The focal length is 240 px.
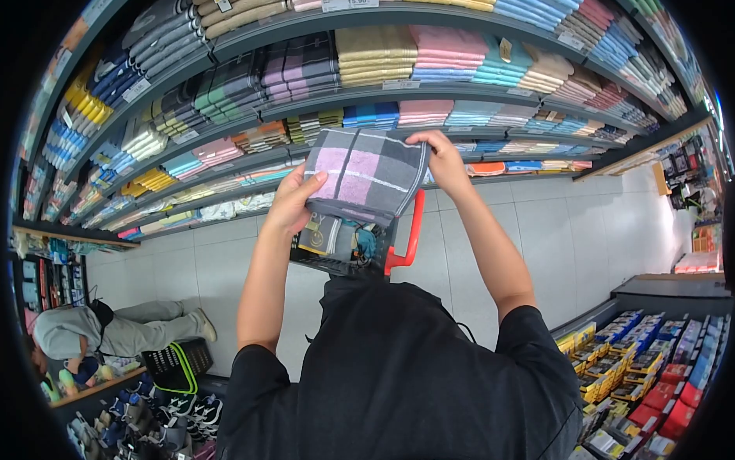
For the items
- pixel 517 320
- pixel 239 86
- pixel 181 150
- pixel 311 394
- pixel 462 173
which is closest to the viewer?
pixel 311 394

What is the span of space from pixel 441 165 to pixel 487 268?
200mm

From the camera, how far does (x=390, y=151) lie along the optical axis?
37.6 cm

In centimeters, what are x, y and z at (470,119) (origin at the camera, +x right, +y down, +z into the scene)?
(40.2, -44.1, 81.6)

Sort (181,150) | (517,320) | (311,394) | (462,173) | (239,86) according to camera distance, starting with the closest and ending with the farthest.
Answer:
(311,394)
(517,320)
(462,173)
(239,86)
(181,150)

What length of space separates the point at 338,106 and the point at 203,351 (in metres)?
2.105

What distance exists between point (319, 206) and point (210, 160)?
2.584 feet

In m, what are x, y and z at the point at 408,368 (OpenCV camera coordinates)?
(0.047, 0.160, 0.241)

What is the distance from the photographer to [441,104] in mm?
721

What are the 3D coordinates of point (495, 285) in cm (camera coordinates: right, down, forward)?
(23.3, 10.1, 38.5)

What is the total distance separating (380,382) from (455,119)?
0.896 m

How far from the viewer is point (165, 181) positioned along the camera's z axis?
82.8 cm

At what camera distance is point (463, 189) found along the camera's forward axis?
371 millimetres

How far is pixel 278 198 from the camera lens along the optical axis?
354 mm

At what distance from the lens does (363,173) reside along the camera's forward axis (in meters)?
0.357

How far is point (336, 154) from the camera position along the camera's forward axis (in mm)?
360

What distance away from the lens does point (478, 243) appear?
39.3 centimetres

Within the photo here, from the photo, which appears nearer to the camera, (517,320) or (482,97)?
(517,320)

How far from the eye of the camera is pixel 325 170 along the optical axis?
1.176 feet

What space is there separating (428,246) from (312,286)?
822 mm

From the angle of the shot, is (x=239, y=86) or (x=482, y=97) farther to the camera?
(x=482, y=97)

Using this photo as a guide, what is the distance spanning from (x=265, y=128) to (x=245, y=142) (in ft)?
0.386

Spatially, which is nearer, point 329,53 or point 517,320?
point 517,320
